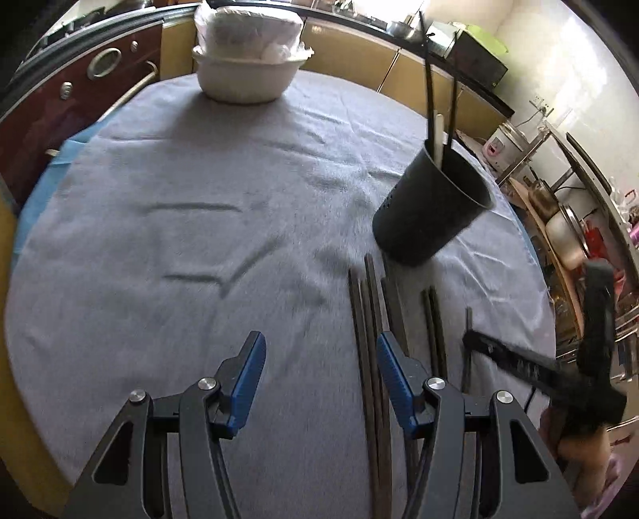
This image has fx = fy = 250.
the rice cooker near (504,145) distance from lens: 31.0 inches
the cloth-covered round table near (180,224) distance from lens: 7.0 inches
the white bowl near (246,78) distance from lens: 9.5 inches
